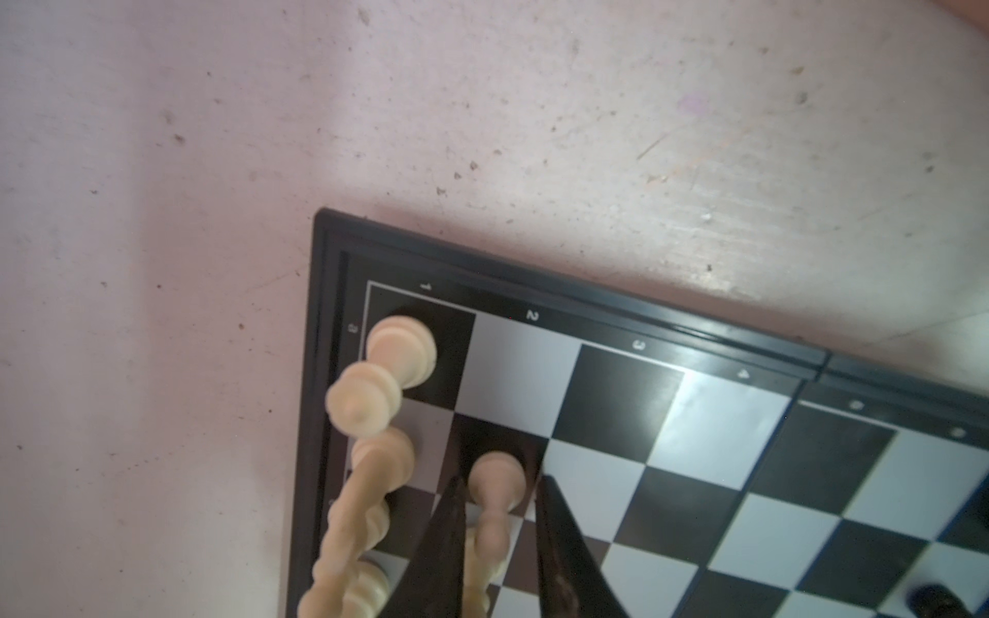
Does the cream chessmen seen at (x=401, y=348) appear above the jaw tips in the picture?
Yes
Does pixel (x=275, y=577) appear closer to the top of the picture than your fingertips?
No
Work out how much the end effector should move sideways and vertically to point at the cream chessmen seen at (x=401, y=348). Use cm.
Left 2.1 cm, then up 4.4 cm
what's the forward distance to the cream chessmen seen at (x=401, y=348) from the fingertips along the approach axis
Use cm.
0.5 cm
